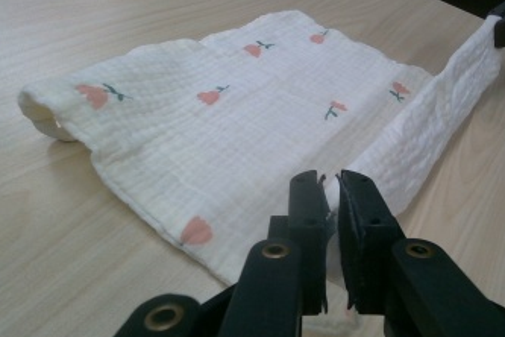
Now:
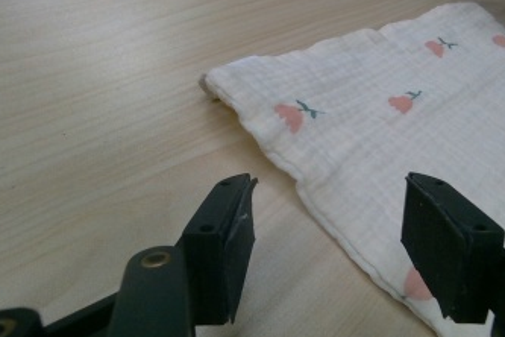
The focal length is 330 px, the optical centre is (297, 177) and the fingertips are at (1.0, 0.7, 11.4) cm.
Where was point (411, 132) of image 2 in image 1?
[215, 119]
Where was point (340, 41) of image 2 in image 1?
[158, 47]
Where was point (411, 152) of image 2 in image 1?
[213, 134]
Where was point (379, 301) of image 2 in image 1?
[164, 252]
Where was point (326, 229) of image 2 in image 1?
[119, 197]
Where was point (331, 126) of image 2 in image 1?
[137, 112]
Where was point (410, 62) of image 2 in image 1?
[226, 64]
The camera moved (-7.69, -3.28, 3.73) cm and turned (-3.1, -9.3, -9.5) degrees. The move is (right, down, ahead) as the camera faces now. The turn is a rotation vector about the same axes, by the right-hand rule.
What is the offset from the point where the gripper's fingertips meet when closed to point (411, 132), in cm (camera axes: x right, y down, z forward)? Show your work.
In image 1: (215, 119)
Lens distortion: small
Corrected for the turn = (215, 119) rotated by (3.1, 9.3, 9.5) degrees = (281, 94)
Shift in x = 281 − 411 = -130 px
Pixels from centre = 281 − 297 = -16 px
Depth = (focal length × move right − pixels from centre × move ahead) ÷ shift = (330 × (-7.69) − (-16) × 3.73) ÷ (-130) = (-2537.7 − (-59.68)) ÷ (-130) = -2478.02 ÷ (-130) = 19.1 cm
Right of the camera = (x − centre x) × depth ÷ focal length = (411 − 297) × 19.1 ÷ 330 = 6.6 cm
Down from the camera = (y − centre y) × depth ÷ focal length = (132 − 177) × 19.1 ÷ 330 = -2.6 cm
From the fingertips = (right, down, depth) − fingertips = (6.6, -2.6, 19.1) − (1.0, 0.7, 11.4) = (5.6, -3.3, 7.7) cm
Would the fingertips close on that exact spot? no
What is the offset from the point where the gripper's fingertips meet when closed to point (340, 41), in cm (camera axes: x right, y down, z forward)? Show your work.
In image 1: (158, 47)
Lens distortion: small
Corrected for the turn = (158, 47) rotated by (3.1, 9.3, 9.5) degrees = (238, 16)
Shift in x = 238 − 340 = -102 px
Pixels from centre = 238 − 297 = -59 px
Depth = (focal length × move right − pixels from centre × move ahead) ÷ shift = (330 × (-7.69) − (-59) × 3.73) ÷ (-102) = (-2537.7 − (-220.07)) ÷ (-102) = -2317.63 ÷ (-102) = 22.7 cm
Right of the camera = (x − centre x) × depth ÷ focal length = (340 − 297) × 22.7 ÷ 330 = 3.0 cm
Down from the camera = (y − centre y) × depth ÷ focal length = (41 − 177) × 22.7 ÷ 330 = -9.4 cm
From the fingertips = (right, down, depth) − fingertips = (3.0, -9.4, 22.7) − (1.0, 0.7, 11.4) = (2.0, -10.1, 11.3) cm
Would the fingertips close on that exact spot? no
